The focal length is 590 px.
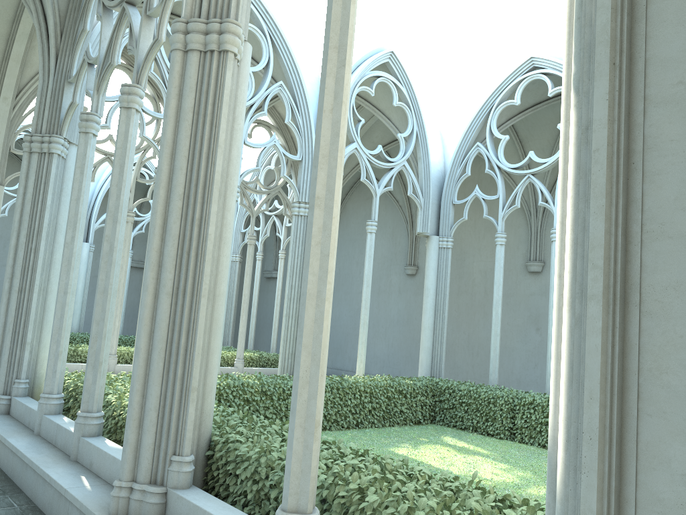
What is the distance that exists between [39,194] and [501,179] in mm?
8870

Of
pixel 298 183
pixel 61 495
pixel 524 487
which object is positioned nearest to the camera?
pixel 61 495

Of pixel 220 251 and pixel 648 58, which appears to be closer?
pixel 648 58

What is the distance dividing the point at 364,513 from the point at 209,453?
5.49 ft

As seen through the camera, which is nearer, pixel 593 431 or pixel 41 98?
pixel 593 431

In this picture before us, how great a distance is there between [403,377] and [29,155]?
7640mm

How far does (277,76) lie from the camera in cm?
1151

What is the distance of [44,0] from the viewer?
8185 mm

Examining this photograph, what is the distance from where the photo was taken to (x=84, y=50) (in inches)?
330

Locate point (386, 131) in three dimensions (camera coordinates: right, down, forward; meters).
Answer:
(1.23, -3.61, 16.97)

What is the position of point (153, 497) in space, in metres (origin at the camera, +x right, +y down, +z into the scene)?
(-1.32, 1.66, 4.12)

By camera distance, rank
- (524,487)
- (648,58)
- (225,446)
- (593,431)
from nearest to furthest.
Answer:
(593,431), (648,58), (225,446), (524,487)

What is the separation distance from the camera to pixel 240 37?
466cm

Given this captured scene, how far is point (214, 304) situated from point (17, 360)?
4572 millimetres

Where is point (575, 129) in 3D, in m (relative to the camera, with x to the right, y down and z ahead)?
(0.83, -0.46, 2.12)

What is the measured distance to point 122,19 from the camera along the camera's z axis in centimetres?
680

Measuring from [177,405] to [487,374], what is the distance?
14.2m

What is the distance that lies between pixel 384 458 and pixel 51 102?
6899 millimetres

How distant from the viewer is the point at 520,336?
16531mm

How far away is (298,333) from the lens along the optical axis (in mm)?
3282

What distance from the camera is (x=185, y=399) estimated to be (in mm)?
4251

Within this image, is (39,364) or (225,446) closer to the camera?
(225,446)

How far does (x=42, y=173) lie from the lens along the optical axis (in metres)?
8.04
